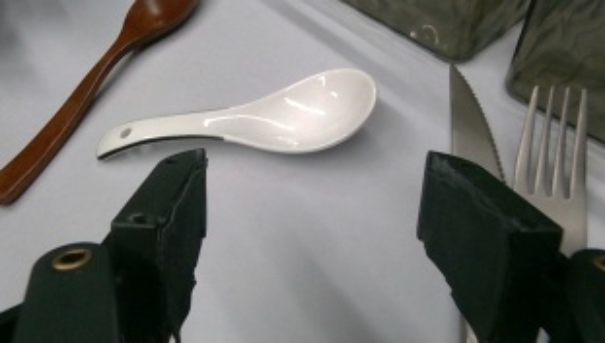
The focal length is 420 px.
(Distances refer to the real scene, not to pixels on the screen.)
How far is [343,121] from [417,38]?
74mm

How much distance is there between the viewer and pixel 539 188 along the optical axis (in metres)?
0.163

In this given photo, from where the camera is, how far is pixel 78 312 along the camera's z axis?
0.180ft

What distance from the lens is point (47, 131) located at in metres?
0.206

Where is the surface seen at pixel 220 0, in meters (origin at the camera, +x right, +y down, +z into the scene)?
(-0.053, -0.110, 0.264)

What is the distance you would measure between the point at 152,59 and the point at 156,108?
41mm

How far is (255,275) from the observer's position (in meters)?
0.159

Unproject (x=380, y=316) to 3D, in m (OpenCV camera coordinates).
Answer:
(0.026, 0.048, 0.146)

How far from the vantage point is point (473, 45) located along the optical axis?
20.0cm

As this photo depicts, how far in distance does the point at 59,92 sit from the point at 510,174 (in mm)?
235

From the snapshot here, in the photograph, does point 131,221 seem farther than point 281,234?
No

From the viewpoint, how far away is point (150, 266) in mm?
69

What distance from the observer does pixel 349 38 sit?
228 millimetres

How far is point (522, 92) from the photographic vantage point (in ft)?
0.616

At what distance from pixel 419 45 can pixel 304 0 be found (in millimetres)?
78

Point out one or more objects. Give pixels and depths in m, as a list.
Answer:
- white spoon (269,117): 0.187 m
- knife (467,121): 0.186 m

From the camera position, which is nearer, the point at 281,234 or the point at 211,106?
the point at 281,234

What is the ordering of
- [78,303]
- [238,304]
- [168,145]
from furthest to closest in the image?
[168,145]
[238,304]
[78,303]
